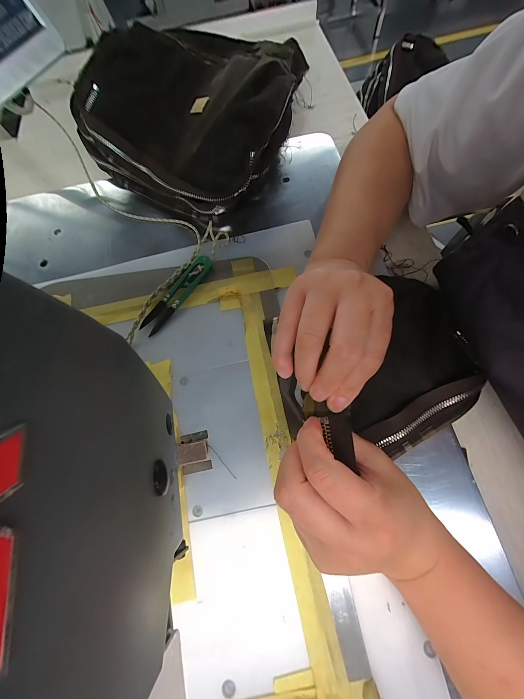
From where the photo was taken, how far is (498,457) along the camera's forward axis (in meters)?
0.226

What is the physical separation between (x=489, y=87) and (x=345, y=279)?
19.2 cm

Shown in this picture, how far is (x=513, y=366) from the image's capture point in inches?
7.46

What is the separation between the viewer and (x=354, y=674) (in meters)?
0.183

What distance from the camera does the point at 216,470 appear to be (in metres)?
0.232

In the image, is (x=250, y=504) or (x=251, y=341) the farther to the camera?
(x=251, y=341)

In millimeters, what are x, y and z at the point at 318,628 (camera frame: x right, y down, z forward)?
(42, 208, 192)

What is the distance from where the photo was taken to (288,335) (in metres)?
0.159

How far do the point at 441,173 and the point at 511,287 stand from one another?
129mm

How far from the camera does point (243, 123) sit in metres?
0.248

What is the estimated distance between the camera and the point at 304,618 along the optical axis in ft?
0.642

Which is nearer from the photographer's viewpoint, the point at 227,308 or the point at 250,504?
the point at 250,504

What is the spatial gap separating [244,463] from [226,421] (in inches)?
1.62

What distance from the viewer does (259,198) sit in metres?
0.338

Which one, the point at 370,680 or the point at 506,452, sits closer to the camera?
the point at 370,680

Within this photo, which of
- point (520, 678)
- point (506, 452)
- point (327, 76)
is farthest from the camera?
point (327, 76)

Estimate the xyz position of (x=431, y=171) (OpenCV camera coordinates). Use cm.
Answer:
(15.6, -16.4, 23.8)

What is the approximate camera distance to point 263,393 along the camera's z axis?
9.82 inches

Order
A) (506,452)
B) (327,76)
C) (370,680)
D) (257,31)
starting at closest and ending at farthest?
(370,680) → (506,452) → (327,76) → (257,31)

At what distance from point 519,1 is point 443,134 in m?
2.595

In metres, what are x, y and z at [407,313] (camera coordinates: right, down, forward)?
(0.142, -0.035, 0.250)

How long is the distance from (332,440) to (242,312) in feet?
0.537

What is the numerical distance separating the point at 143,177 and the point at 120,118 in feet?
0.240
